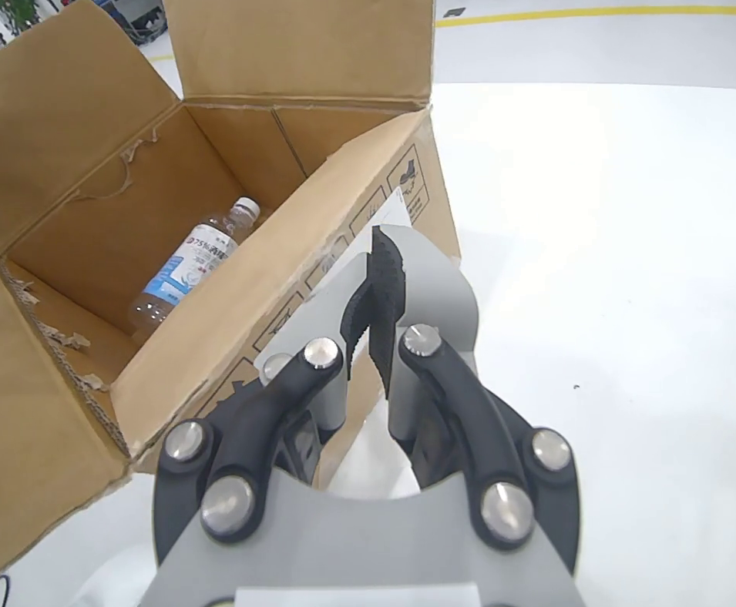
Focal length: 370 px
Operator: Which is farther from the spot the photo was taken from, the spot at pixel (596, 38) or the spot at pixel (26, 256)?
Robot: the spot at pixel (596, 38)
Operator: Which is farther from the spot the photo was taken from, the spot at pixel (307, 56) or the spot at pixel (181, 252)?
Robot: the spot at pixel (181, 252)
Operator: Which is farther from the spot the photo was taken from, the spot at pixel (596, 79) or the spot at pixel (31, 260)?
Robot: the spot at pixel (596, 79)
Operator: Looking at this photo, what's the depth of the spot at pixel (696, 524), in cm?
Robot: 20.0 cm
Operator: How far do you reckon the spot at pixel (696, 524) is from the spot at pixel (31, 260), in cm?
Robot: 52.2 cm
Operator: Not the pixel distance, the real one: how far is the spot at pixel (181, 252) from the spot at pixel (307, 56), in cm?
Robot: 21.7 cm
